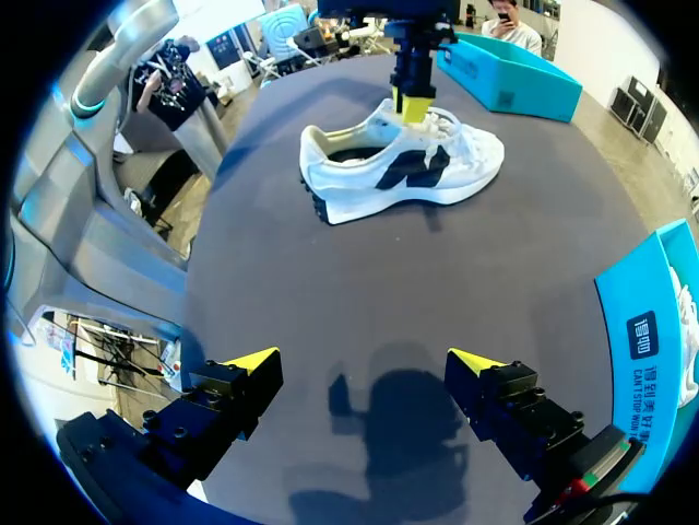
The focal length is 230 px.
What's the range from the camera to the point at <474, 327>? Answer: Roughly 22.4 cm.
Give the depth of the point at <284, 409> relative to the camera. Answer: Its depth is about 21.8 cm.
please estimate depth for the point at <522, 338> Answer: Its depth is about 20.7 cm.
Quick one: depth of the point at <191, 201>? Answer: Its depth is about 166.5 cm.
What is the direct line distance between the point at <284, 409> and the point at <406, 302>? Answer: About 19.0 cm.
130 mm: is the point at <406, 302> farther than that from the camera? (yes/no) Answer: Yes.
